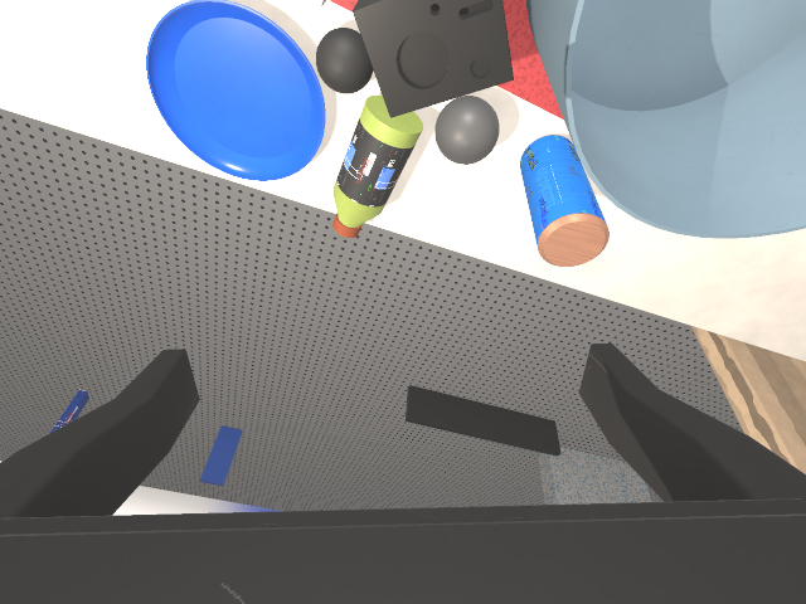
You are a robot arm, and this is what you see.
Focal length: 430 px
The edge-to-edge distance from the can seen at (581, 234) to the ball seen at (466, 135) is 38 mm.
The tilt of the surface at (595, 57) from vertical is 90°.
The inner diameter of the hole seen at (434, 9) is 7 mm.
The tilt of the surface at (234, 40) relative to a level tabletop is 0°.
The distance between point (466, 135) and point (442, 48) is 72 mm.
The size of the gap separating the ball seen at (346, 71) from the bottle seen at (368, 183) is 9 mm.
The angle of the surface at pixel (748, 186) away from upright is 1°.
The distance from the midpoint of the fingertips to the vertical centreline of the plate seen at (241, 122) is 182 mm.
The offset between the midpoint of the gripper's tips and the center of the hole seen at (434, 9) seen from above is 21 mm.
